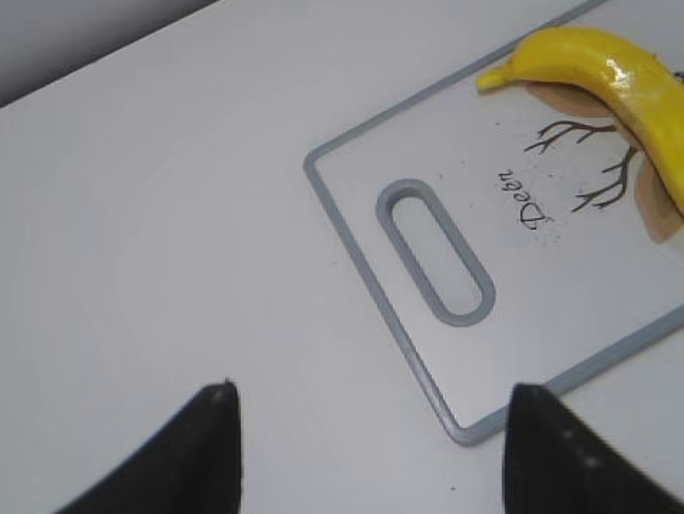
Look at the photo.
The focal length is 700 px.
Find the depth of point column 119, row 150. (Unit: metres) Reply in plain English.

Seen from the camera, point column 119, row 150 lies at a depth of 0.571 m.

Give the 3D distance separating point column 260, row 230 and point column 525, row 483. (Unit: metres) Reply in plain English.

The estimated distance from point column 525, row 483 to point column 260, row 230 is 0.406 m.

What's the depth of point column 12, row 493 in this frame in metres? Reply in plain English.

Relative to the camera, point column 12, row 493 sits at a depth of 0.456 m.

How far is point column 525, row 483 from me, looking through this camera in metres? Reply in plain English.

From where the picture was taken, point column 525, row 483 is about 0.106 m away.

How far from the camera would you say point column 459, row 109 is in metres? Reply in plain English.

In this image, the depth of point column 459, row 109 is roughly 0.495 m.

